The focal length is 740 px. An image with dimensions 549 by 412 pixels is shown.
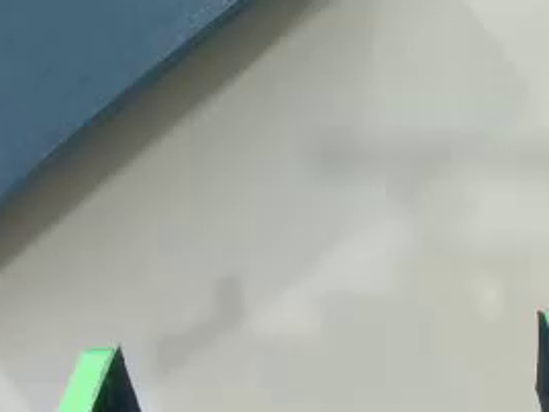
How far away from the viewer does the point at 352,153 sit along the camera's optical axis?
0.807 feet

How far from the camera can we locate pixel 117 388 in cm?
13.7

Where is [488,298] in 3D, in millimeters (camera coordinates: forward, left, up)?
(235, -70, -31)

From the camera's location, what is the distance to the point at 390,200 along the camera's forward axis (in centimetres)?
24.3

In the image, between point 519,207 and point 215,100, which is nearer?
point 519,207

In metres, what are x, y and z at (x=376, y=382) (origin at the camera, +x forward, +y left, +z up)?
(0.243, -0.034, -0.060)

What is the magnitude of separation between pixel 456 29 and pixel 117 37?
0.113 metres

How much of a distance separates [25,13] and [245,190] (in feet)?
0.318

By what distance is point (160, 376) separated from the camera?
0.261 m

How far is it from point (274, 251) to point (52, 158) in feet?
0.276

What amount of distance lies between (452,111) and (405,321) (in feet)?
0.235

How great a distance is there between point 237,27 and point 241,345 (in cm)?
11.1

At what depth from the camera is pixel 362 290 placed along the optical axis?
245mm

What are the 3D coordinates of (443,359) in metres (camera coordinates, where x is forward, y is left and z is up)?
(0.238, -0.056, -0.052)

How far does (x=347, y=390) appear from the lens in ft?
0.806

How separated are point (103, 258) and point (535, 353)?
6.11 inches

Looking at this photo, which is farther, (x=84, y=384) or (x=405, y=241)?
(x=405, y=241)

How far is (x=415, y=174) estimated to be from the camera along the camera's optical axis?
0.241 metres

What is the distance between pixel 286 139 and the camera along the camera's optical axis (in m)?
0.251

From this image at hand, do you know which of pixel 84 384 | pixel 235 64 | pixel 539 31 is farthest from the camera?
pixel 235 64

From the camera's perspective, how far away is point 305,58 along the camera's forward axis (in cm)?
25.0

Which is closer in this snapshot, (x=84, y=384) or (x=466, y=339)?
(x=84, y=384)

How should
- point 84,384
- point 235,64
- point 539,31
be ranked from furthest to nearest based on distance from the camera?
point 235,64 → point 539,31 → point 84,384
